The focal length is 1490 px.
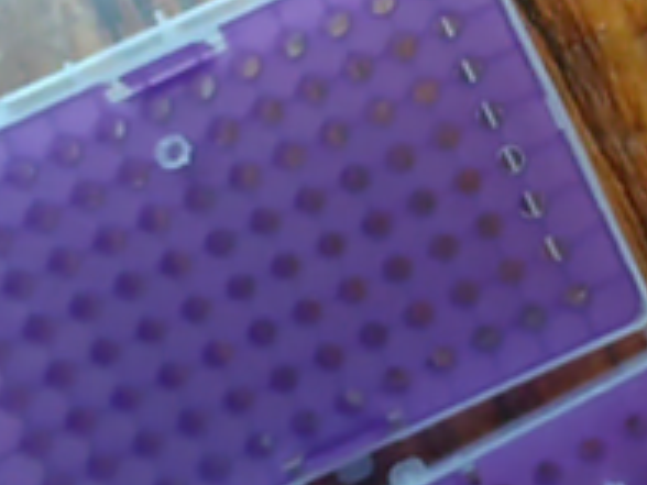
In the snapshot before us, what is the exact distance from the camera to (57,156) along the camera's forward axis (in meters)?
0.27

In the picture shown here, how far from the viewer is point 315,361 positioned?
266mm

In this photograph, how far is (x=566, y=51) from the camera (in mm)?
305

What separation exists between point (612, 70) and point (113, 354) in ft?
0.38

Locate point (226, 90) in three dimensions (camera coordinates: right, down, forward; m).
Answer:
(-0.017, -0.027, 0.268)

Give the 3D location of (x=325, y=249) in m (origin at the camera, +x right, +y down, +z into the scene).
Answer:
(0.000, 0.001, 0.266)

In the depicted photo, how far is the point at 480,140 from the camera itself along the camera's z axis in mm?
263

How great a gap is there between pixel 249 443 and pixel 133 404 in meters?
0.02

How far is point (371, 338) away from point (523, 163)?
0.135ft

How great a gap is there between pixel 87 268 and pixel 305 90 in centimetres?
5.0

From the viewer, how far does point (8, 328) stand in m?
0.27

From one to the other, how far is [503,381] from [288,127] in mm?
59

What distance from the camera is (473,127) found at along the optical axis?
26.3 centimetres

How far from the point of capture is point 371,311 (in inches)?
10.45

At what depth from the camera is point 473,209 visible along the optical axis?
263 mm

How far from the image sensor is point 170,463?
0.878 feet

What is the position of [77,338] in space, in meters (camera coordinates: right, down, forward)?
(-0.043, 0.017, 0.270)

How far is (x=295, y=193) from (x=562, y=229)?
0.05 meters
